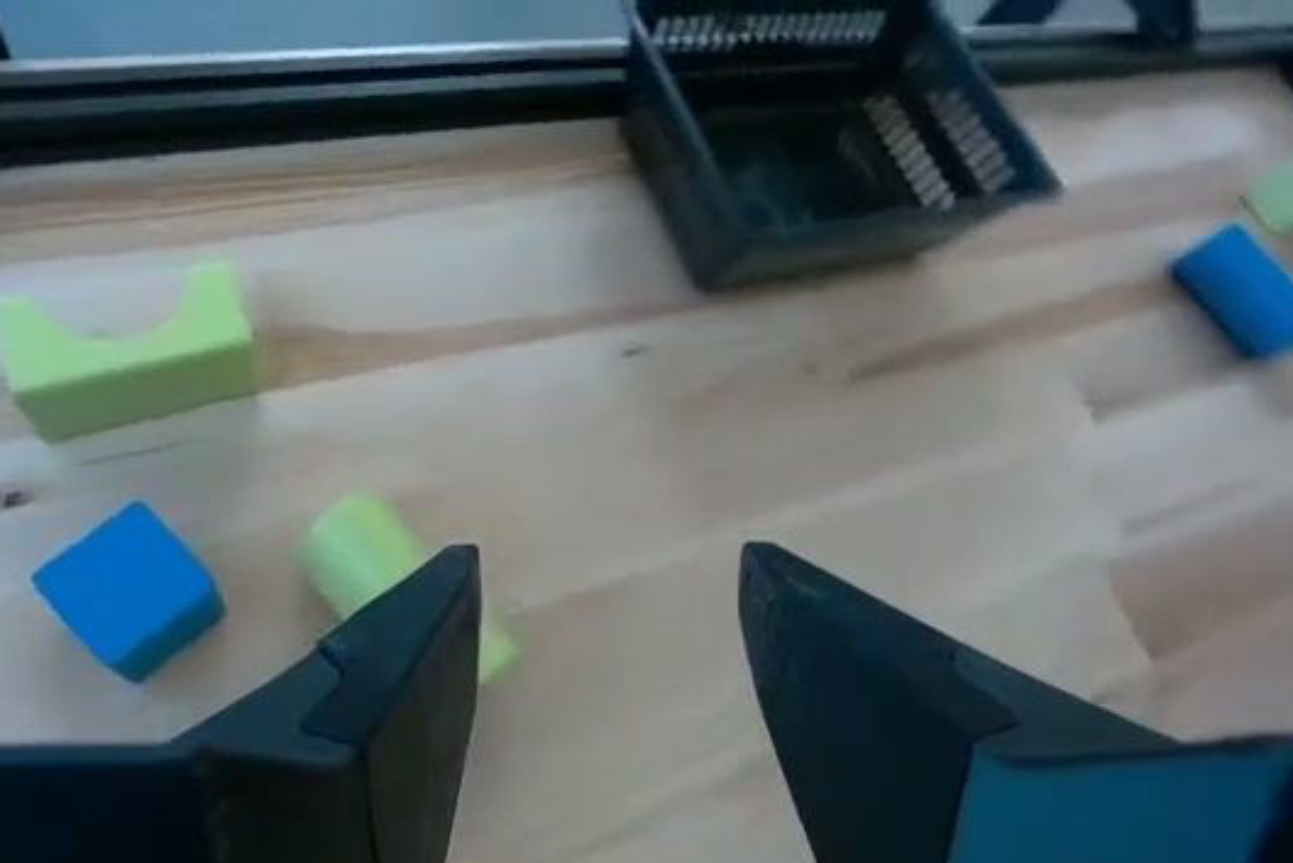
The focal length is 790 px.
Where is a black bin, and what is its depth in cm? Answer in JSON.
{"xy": [822, 123], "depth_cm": 36.3}
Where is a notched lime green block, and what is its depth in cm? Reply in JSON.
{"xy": [128, 355], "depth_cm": 21.0}
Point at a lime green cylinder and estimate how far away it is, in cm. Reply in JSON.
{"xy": [372, 561], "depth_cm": 20.9}
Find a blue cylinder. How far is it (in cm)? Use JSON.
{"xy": [1245, 289], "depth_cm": 37.5}
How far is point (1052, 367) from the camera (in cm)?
34.7
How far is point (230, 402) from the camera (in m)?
0.240
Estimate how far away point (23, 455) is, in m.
0.218
